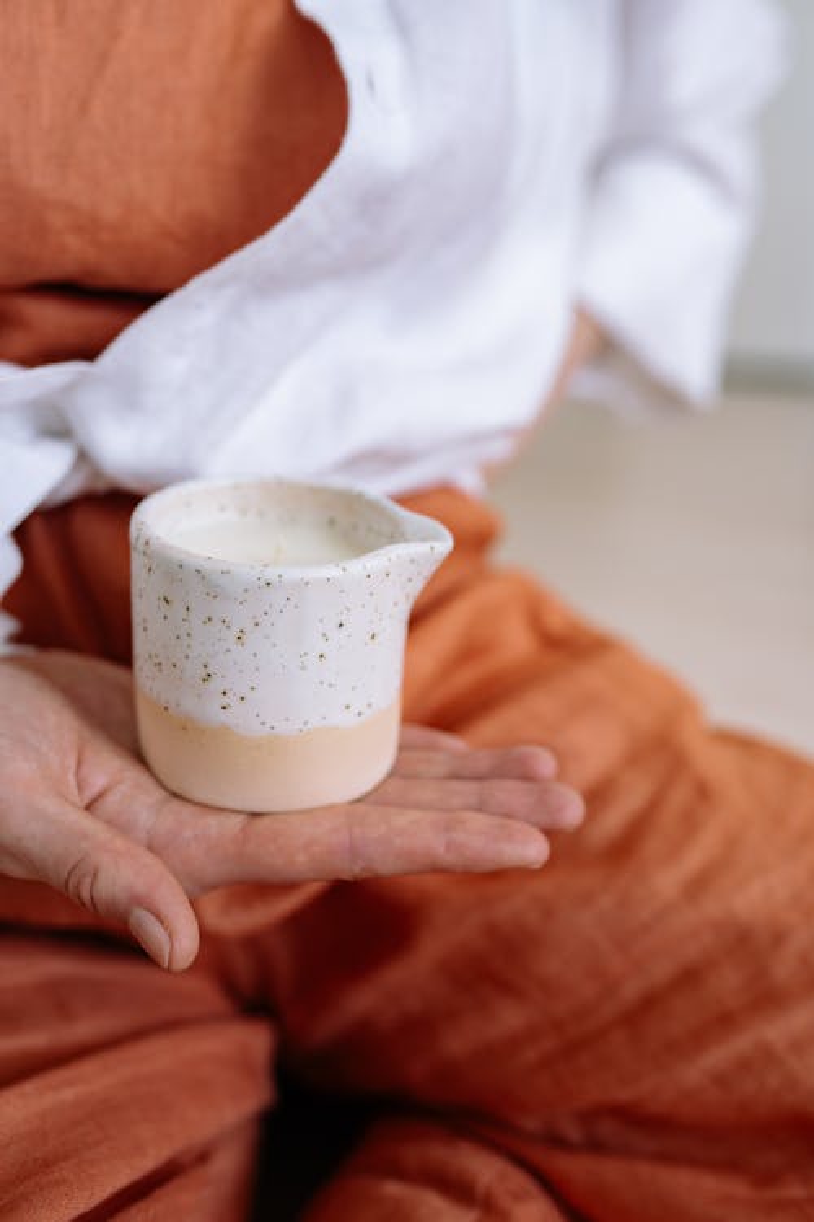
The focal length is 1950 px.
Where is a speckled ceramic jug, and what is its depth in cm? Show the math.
Location: (274, 637)
Edge pixels: (245, 807), (297, 484)
Apparent span = √((297 − 245)² + (807 − 484)²) = 327 px
Actual span ≈ 8.8 cm
Depth = focal length × actual span ÷ apparent span = 1950 × 8.8 ÷ 327 = 52.5 cm
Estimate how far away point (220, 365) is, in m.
0.58
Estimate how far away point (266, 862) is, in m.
0.52
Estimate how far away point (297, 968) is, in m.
0.64
